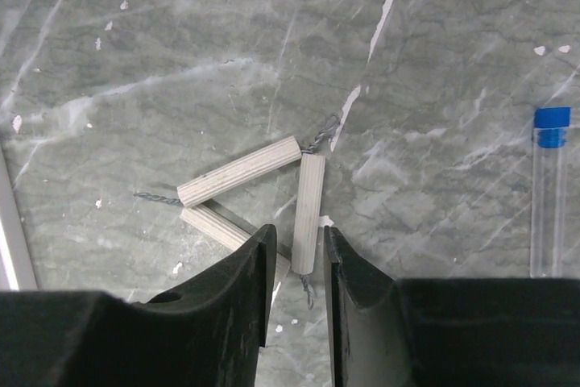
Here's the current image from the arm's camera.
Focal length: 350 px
The blue-capped tube at (552,118) sits 12 cm from the gripper's fingertips.
